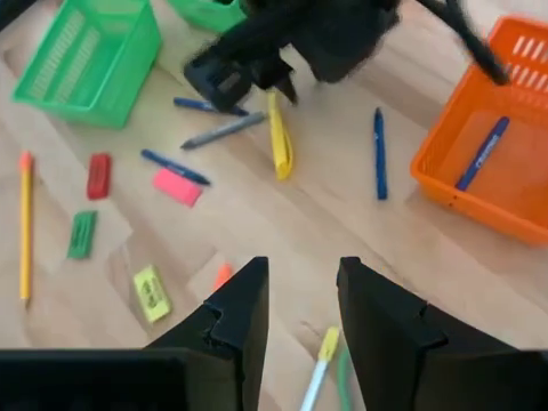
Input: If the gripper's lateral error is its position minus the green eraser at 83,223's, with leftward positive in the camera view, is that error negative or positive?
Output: negative
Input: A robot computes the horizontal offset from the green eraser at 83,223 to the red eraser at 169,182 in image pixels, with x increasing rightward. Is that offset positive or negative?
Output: positive
